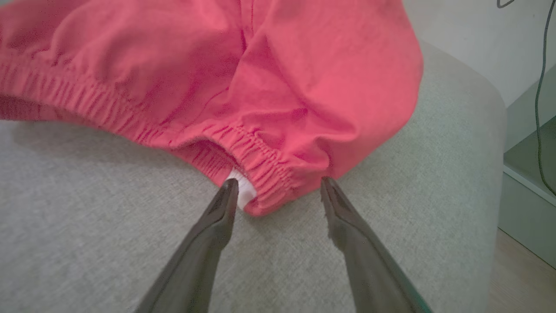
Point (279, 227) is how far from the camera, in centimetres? 11.7 centimetres.
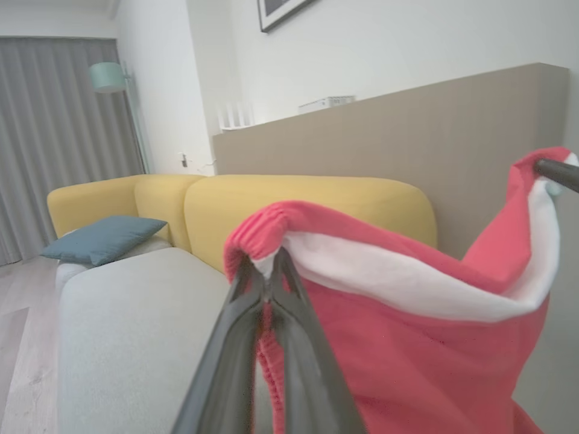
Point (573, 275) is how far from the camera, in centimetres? 80.6 centimetres.
